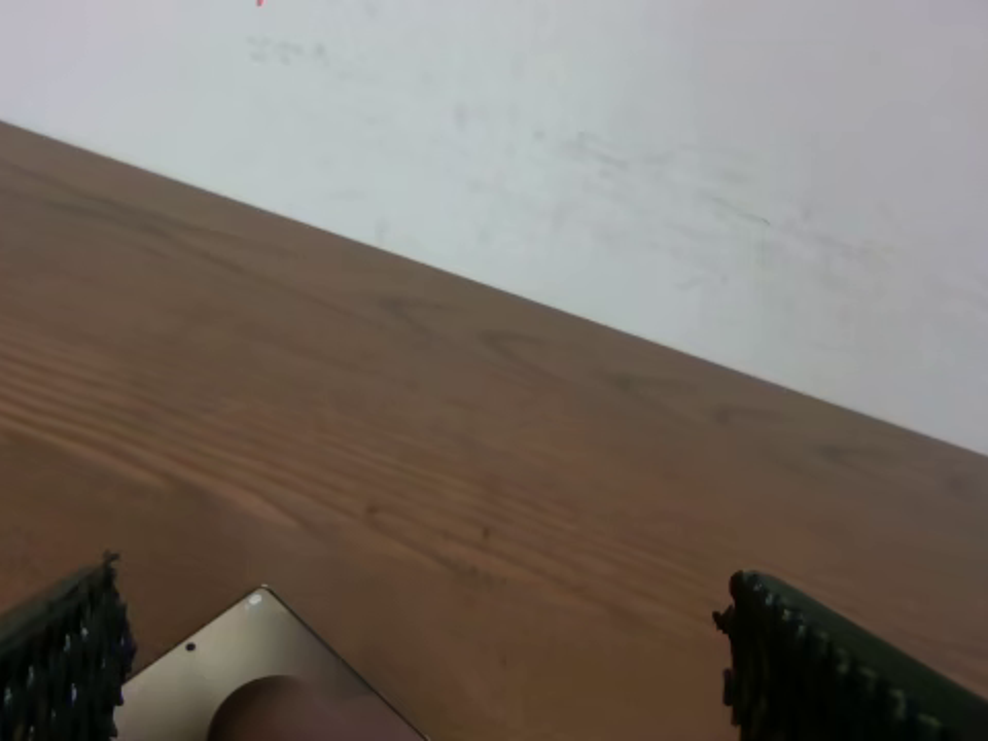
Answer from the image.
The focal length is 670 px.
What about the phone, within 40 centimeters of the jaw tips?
Yes
